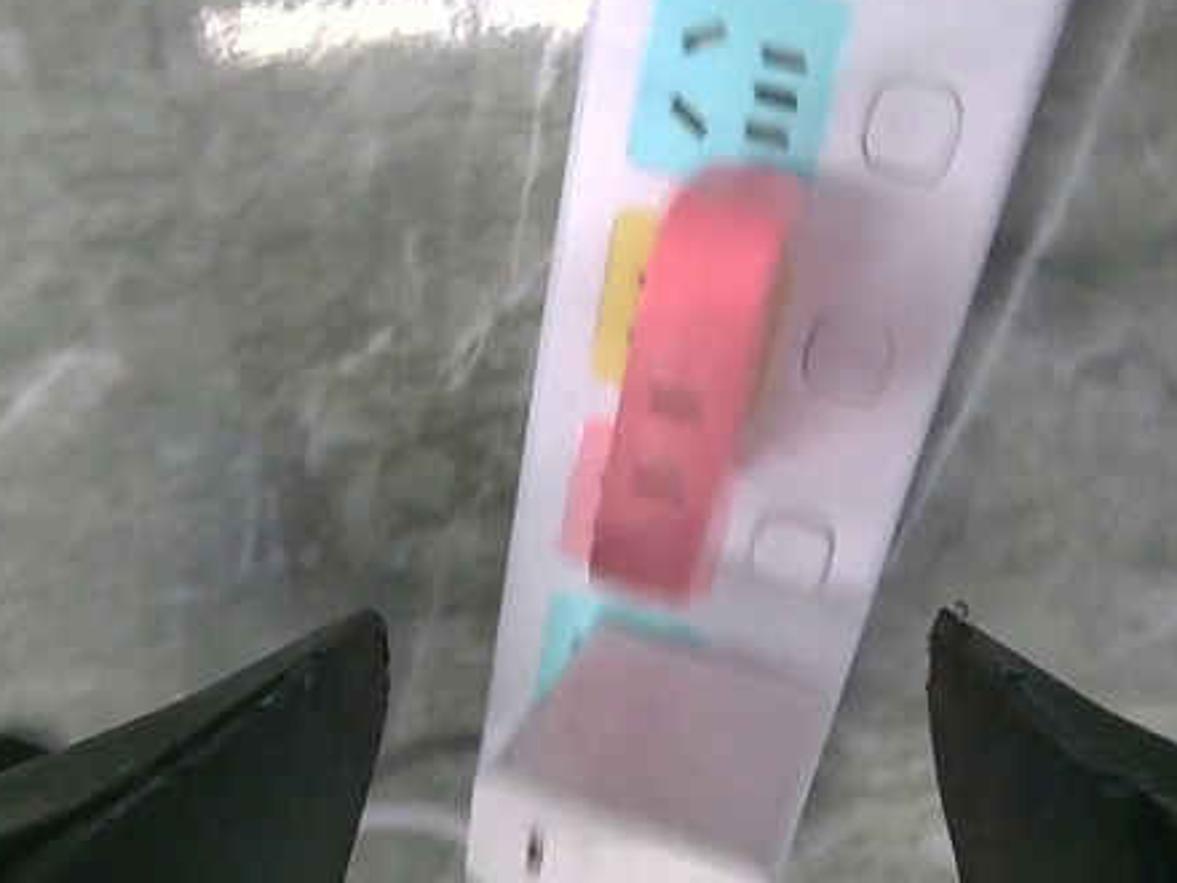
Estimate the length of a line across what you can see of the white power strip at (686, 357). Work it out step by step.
True span ≈ 7.6 cm
Opposite edges: (547, 311), (923, 435)
Apparent span = √((923 - 547)² + (435 - 311)²) = 396 px
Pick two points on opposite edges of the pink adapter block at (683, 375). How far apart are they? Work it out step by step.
True span ≈ 1.8 cm
Opposite edges: (629, 362), (754, 393)
Apparent span = √((754 - 629)² + (393 - 362)²) = 129 px
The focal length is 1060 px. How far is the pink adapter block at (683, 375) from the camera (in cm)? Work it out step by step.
Distance from the camera = focal length · true span / apparent span = 1060 · 1.8 / 129 = 14.8 cm
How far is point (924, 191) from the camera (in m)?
0.181
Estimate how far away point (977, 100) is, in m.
0.173
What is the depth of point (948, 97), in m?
0.174
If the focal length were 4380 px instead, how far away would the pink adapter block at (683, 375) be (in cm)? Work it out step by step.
Distance from the camera = focal length · true span / apparent span = 4380 · 1.8 / 129 = 61.1 cm
